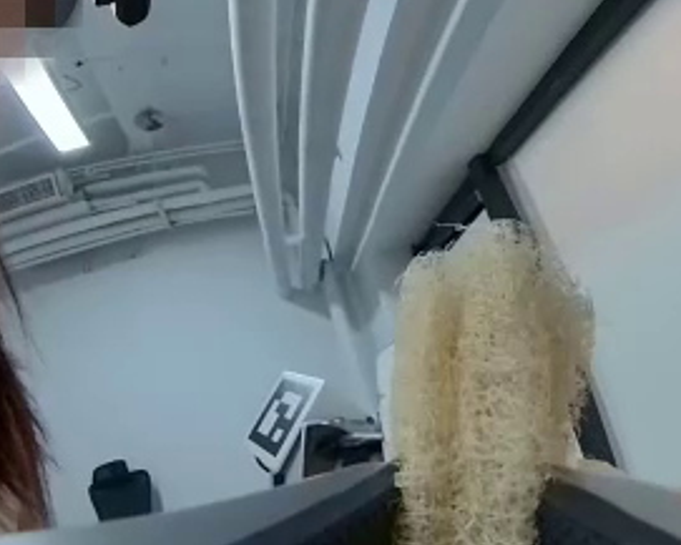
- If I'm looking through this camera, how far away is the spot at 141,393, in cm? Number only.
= 254
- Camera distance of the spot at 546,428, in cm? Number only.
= 9
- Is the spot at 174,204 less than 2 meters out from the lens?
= no
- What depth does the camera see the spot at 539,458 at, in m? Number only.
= 0.08
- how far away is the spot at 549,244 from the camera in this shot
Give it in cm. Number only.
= 117
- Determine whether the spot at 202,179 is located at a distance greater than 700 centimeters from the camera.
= no
